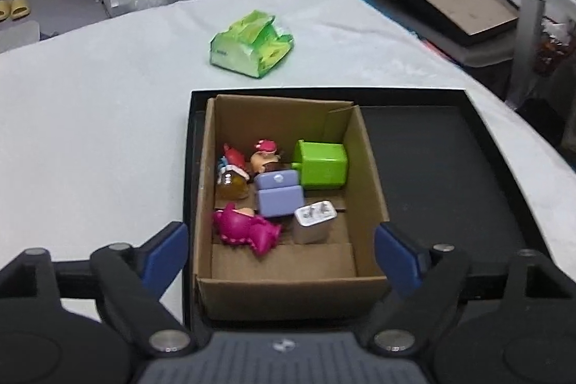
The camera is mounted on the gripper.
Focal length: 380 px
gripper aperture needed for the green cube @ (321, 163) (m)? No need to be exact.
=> I'd say 0.06 meters.
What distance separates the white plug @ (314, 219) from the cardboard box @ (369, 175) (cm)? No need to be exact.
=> Straight line: 7 centimeters.
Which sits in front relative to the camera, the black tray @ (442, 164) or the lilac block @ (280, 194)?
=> The lilac block sits closer.
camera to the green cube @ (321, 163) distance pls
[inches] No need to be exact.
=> The green cube @ (321, 163) sits about 15 inches away.
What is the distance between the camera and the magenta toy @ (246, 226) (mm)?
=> Roughly 353 millimeters from the viewpoint.
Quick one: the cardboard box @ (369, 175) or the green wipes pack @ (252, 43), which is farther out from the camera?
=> Probably the green wipes pack.
